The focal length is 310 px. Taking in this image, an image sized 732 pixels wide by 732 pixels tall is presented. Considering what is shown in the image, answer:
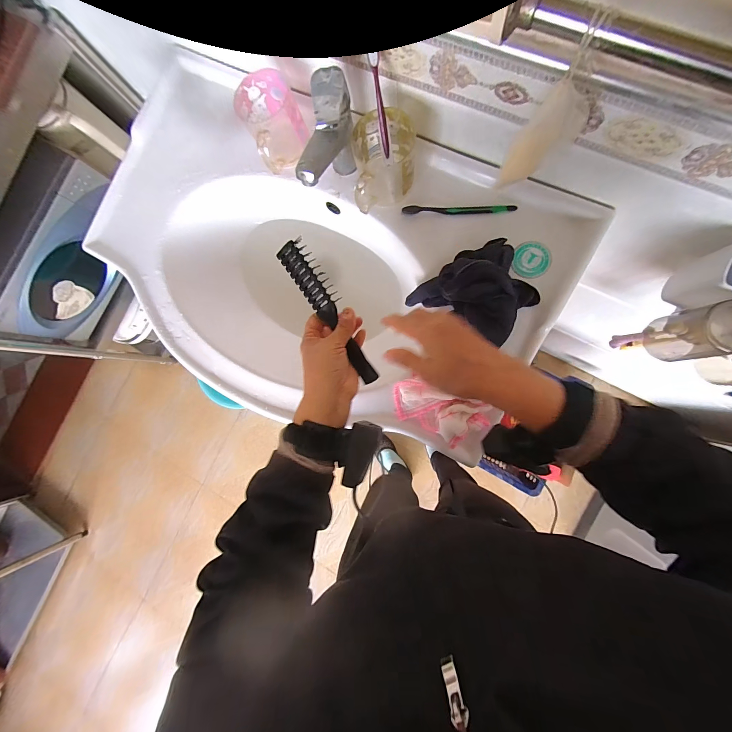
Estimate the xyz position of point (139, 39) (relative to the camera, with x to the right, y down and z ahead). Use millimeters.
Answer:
(-565, -817, 769)

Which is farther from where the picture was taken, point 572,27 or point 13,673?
point 13,673

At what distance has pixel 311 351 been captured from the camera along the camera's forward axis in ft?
1.189

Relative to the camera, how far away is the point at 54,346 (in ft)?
3.308

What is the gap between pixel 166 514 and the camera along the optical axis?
1.502m

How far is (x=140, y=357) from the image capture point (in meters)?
1.428

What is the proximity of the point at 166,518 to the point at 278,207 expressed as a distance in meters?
1.592

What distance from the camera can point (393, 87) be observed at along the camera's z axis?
0.423 m

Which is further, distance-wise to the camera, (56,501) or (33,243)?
(56,501)

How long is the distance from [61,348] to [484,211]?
4.392 feet

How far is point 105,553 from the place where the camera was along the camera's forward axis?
157.9 centimetres

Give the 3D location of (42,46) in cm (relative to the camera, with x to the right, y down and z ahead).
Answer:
(-69.7, -68.9, 66.3)

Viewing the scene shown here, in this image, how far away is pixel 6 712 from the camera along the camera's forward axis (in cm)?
141.8

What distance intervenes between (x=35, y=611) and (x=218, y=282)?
196.5 centimetres

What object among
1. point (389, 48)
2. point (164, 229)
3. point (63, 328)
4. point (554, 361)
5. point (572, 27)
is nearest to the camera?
point (572, 27)

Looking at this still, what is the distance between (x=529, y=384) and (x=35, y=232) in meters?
1.176

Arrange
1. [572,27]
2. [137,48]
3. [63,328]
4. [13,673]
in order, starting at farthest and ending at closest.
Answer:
[13,673], [63,328], [137,48], [572,27]

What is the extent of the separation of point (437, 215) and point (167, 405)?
1575 mm

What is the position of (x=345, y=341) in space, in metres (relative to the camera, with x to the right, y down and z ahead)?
(-0.024, -0.030, 0.365)

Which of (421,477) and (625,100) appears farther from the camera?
(421,477)

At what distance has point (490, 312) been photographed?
421mm

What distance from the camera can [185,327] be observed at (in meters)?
0.545

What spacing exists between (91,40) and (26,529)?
2038 mm
